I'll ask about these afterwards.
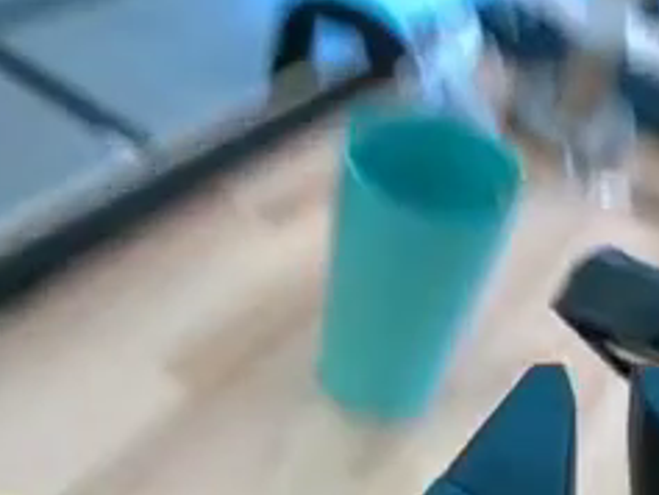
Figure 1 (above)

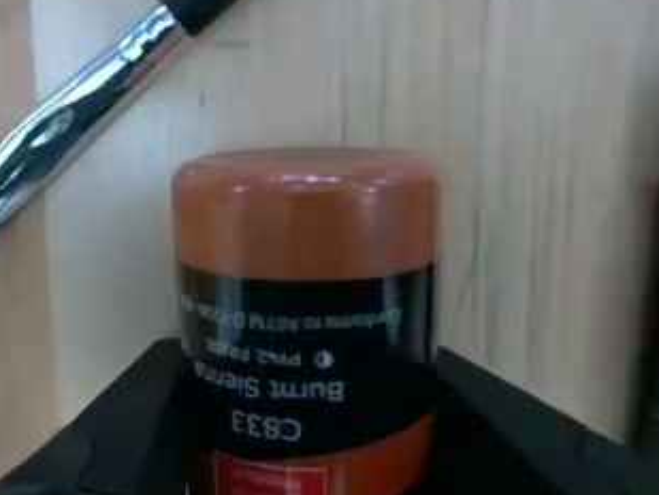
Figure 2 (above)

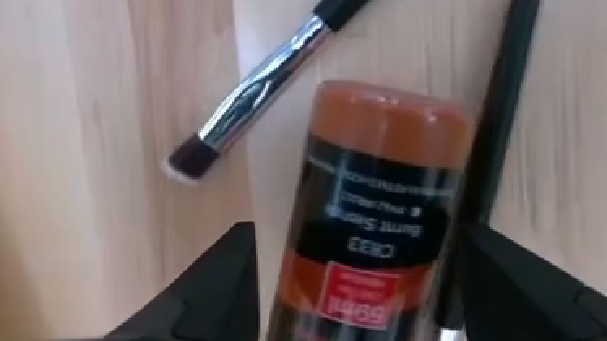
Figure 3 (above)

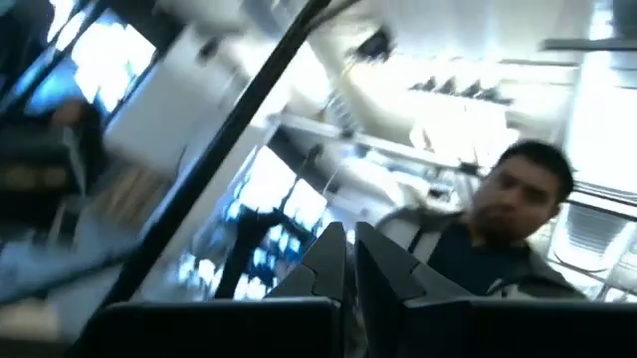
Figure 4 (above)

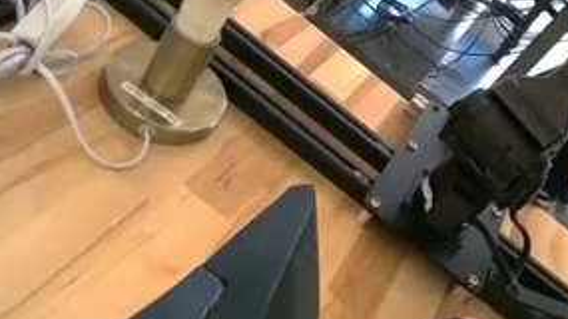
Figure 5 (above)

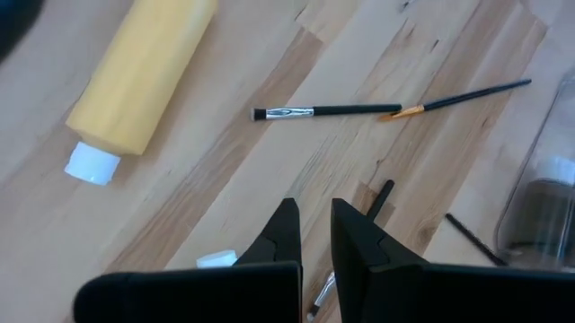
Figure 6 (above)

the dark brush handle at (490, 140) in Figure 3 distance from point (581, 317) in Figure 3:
2.4 inches.
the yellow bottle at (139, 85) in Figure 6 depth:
7.5 inches.
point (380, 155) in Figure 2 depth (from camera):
3.4 inches.
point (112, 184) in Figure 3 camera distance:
5.5 inches.
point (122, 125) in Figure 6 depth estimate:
7.4 inches.
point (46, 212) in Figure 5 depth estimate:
17.4 inches.
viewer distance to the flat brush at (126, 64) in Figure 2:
3.6 inches.
